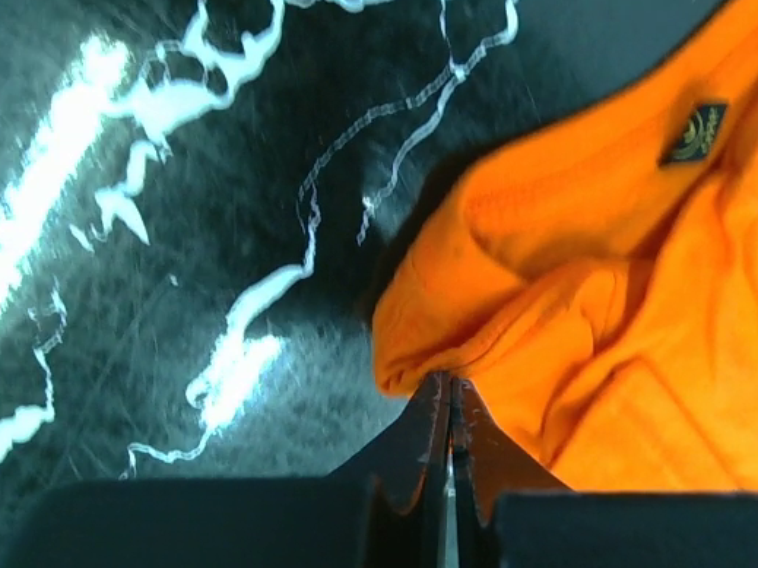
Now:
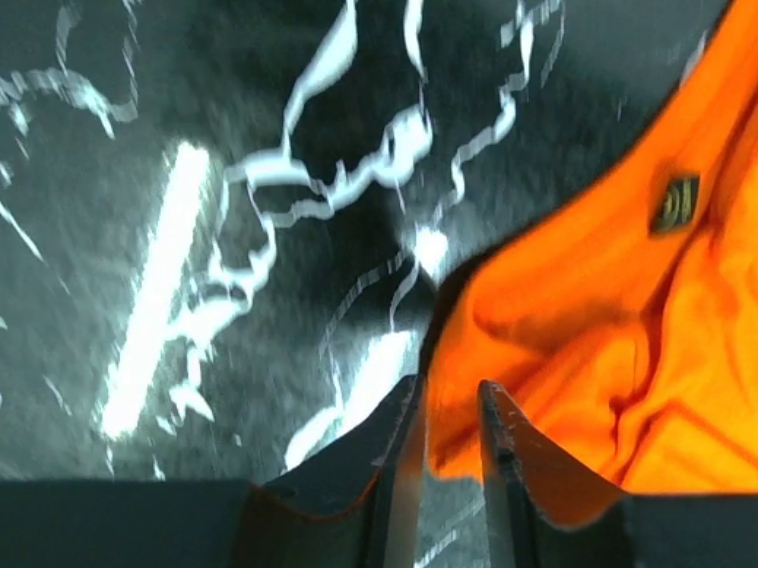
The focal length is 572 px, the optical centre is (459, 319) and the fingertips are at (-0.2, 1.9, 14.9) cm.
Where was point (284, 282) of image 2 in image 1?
[279, 82]
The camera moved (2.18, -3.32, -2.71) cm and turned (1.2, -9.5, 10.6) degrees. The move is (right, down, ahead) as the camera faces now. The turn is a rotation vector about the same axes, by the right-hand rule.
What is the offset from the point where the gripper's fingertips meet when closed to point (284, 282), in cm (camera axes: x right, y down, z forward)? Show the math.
In image 1: (279, 82)
Lens distortion: small
Without the rotation = (279, 82) rotated by (-1.2, 9.5, -10.6) degrees = (343, 132)
Parallax in y = 132 - 282 = -150 px
Pixels from centre = 132 - 319 = -187 px
Depth = (focal length × move down - pixels from centre × move ahead) / parallax = (572 × (-3.32) - (-187) × (-2.71)) / (-150) = (-1899.04 - 506.77) / (-150) = -2405.81 / (-150) = 16.0 cm
Right of the camera = (x - centre x) × depth / focal length = (284 - 459) × 16.0 / 572 = -4.9 cm
Down from the camera = (y - centre y) × depth / focal length = (282 - 319) × 16.0 / 572 = -1.0 cm
Offset = (right, down, depth) - fingertips = (-4.9, -1.0, 16.0) - (-0.2, 1.9, 14.9) = (-4.7, -2.9, 1.1) cm
Between the fingers? no
